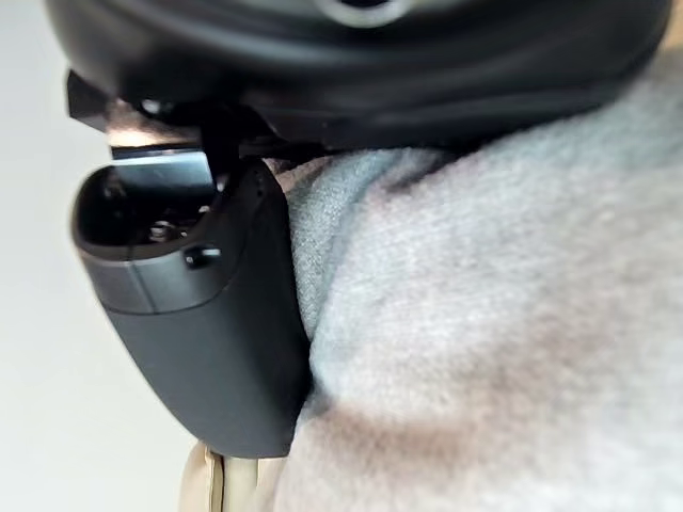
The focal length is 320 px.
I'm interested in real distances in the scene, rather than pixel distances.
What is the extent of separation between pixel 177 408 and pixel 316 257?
0.166 feet

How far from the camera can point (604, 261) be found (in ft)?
0.154

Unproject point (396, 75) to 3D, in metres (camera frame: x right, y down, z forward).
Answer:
(0.007, -0.028, 0.049)

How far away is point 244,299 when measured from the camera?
0.208 feet

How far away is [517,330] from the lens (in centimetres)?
5.1

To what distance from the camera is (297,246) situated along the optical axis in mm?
76

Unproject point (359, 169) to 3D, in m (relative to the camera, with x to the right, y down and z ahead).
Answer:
(0.002, -0.020, 0.071)

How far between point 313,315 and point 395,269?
2.6 cm

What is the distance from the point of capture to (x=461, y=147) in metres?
0.063

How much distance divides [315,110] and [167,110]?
0.025m

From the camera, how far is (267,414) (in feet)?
0.268

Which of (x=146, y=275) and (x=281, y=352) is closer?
(x=146, y=275)

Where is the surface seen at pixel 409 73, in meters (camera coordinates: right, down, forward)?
(0.009, -0.028, 0.049)

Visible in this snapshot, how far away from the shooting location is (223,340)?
0.216 ft

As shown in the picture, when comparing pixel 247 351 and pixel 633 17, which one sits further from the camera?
pixel 247 351

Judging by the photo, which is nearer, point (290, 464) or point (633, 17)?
point (633, 17)

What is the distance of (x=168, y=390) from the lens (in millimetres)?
76

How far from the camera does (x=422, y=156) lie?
0.064 metres

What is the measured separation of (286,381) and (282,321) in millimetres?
16

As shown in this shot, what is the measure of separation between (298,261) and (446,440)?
0.047 m
